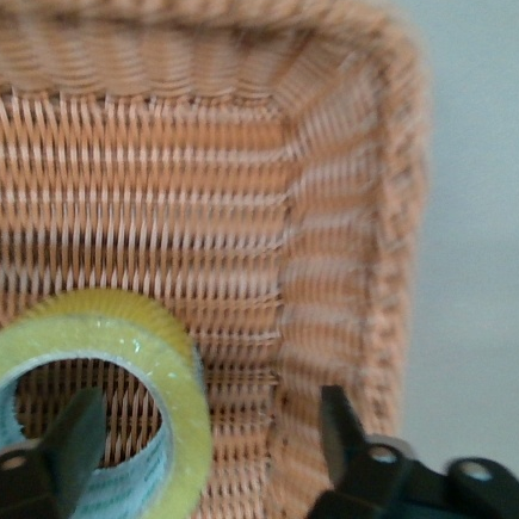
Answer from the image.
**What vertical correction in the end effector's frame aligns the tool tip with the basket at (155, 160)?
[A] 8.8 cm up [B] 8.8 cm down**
[A] 8.8 cm up

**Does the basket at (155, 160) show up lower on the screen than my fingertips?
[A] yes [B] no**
[B] no

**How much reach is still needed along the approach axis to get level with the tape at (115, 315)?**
1.6 cm

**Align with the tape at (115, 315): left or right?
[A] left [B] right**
[A] left

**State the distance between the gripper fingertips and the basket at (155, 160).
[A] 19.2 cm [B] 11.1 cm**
[B] 11.1 cm

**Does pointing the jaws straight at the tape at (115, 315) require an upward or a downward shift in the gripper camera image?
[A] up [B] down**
[A] up

